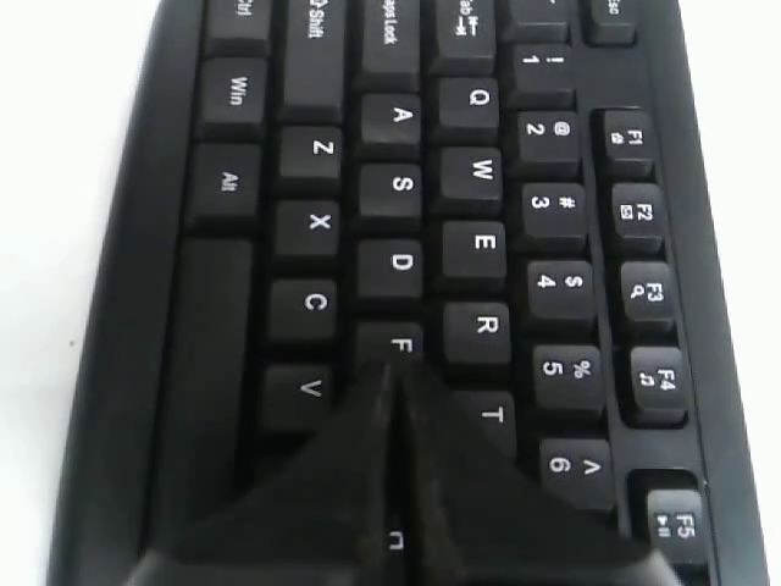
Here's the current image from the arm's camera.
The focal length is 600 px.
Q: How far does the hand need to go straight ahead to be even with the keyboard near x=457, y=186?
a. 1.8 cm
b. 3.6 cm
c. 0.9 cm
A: b.
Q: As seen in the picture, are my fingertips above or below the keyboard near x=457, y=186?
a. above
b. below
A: b.
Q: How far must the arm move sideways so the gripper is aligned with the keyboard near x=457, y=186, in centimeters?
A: 1.4 cm to the right
